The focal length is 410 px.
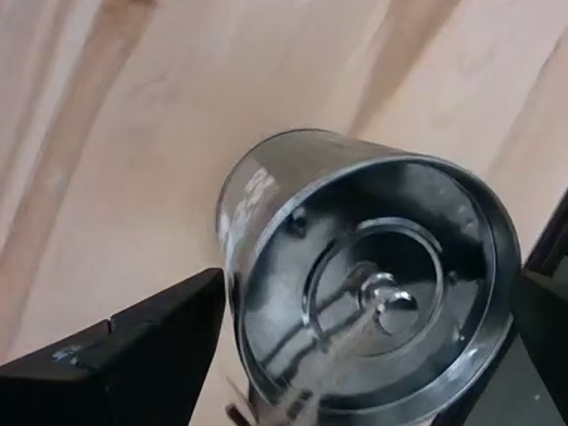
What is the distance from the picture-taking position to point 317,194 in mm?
100

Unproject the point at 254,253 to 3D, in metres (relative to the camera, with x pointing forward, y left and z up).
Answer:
(0.098, 0.007, -0.010)

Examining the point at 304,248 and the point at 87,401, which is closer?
the point at 87,401

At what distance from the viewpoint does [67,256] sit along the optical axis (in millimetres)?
178

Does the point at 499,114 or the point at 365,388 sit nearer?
the point at 365,388

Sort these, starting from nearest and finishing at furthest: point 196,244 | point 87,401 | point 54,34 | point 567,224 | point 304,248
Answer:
point 87,401, point 304,248, point 54,34, point 196,244, point 567,224

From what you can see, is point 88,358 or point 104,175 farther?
point 104,175

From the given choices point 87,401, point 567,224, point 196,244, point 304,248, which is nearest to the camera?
point 87,401

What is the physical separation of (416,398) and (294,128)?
117 millimetres

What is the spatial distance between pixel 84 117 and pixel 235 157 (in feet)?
0.192

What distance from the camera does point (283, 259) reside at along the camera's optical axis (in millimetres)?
104

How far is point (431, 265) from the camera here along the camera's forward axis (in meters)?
0.108

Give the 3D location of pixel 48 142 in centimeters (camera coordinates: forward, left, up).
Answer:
(16.5, 8.9, 2.7)

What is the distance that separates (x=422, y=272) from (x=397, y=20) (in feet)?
0.397

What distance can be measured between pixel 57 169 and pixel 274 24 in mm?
103

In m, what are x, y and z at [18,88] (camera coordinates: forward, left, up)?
(0.159, 0.096, 0.045)

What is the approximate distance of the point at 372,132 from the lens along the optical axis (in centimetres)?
18.6

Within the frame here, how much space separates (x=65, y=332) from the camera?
0.186 metres

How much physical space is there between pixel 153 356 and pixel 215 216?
111 mm

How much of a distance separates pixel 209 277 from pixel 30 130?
0.109 meters

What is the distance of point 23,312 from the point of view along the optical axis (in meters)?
0.181

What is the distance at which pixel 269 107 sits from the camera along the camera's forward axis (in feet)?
0.576

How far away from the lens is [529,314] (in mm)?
89
